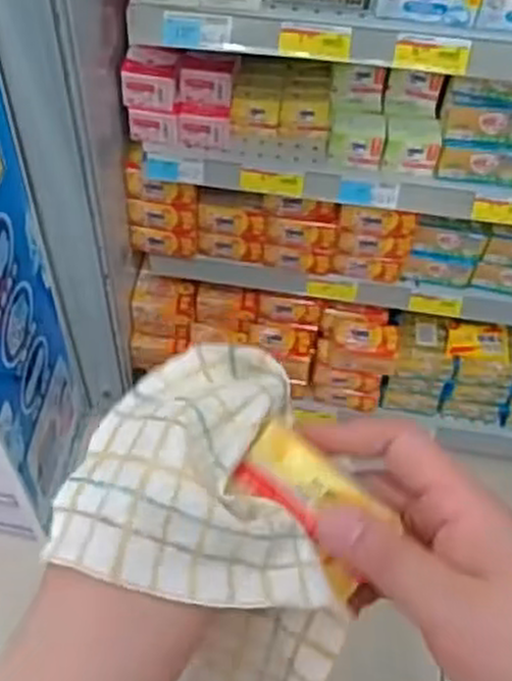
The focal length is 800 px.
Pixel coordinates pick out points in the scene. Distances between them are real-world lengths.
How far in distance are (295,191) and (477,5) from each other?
34.6 centimetres

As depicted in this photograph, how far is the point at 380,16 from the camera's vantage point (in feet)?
2.85

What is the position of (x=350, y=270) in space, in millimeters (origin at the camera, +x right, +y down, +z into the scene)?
(146, -114, 1279)

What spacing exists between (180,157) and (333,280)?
0.35 meters

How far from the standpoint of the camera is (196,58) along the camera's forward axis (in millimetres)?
1005

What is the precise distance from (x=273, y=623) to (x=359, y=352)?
3.385ft

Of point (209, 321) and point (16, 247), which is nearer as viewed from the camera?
point (16, 247)

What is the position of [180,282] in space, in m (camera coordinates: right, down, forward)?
(-0.131, -0.101, 1.365)

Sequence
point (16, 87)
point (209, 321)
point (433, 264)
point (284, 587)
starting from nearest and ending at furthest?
point (284, 587) < point (16, 87) < point (433, 264) < point (209, 321)

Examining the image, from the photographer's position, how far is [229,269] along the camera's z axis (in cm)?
133.7

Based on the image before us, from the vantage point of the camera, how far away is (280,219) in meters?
1.20

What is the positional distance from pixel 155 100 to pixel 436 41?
364mm

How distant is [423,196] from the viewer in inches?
43.83

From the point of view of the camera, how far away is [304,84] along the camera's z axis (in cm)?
106.8

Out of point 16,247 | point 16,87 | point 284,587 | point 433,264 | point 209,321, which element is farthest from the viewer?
point 209,321

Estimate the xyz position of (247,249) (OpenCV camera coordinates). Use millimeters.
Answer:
(-15, -148, 1273)

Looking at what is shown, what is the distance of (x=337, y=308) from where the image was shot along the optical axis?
1379 mm

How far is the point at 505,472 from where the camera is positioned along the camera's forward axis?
163.6 cm

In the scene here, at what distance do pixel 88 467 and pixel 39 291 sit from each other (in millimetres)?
790

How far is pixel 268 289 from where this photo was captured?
1371 mm

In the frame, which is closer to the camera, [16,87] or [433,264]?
[16,87]

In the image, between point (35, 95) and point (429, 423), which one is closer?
point (35, 95)

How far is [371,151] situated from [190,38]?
1.007 feet
